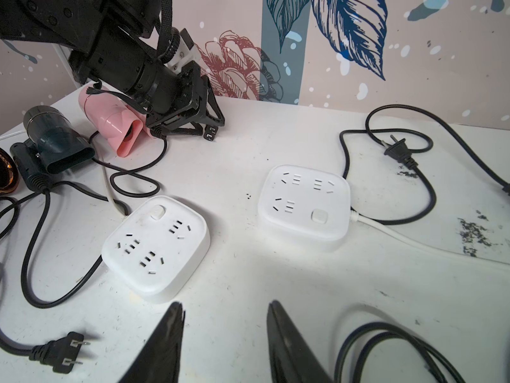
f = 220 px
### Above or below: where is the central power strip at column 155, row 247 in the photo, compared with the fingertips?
The central power strip at column 155, row 247 appears above the fingertips in the photo.

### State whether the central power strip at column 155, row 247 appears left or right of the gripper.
Left, as far as I can tell.

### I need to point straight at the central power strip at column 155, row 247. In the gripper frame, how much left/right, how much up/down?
Go 7.5 cm left and 6.6 cm down.

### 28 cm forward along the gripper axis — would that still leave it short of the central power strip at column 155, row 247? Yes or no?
No

